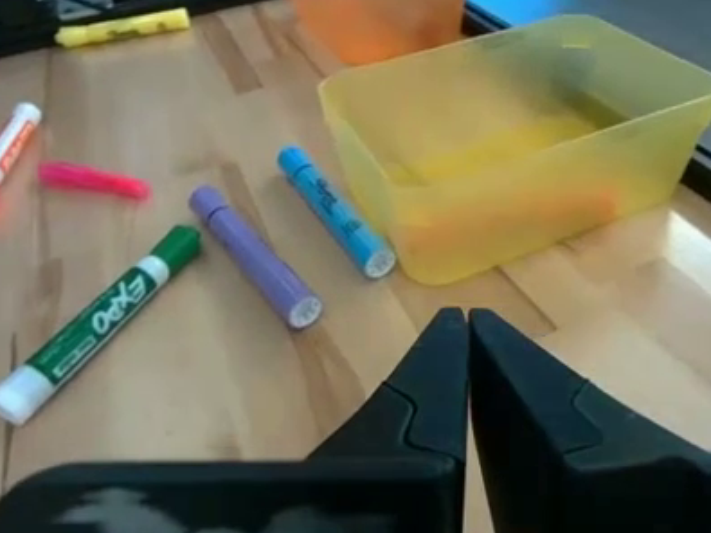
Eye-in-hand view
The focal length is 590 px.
Q1. Can you tell me which is farther away, point column 125, row 114 or point column 63, row 411? Reply in plain English.
A1. Point column 125, row 114, I'd say.

Q2. Report the depth value at point column 98, row 67. Reply in plain English.
A2. It's about 539 mm away.

Q3. Point column 521, row 123 farther than point column 83, row 285 by? Reply in plain English.
A3. 55 mm, approximately.

Q4. Based on this photo, what's the distance between point column 492, row 184 and point column 125, row 114? Reply in plain English.
A4. I'd say 330 mm.

Q5. Between point column 492, row 184 and point column 153, row 278, what's closest to the camera? Reply in plain English.
A5. Should be point column 492, row 184.

Q6. Can you measure point column 63, row 411 to point column 98, row 67? Reply in plain English.
A6. 377 mm

Q7. Between point column 153, row 278 and point column 83, row 285, what's the distance? Reply in plain English.
A7. Roughly 47 mm.

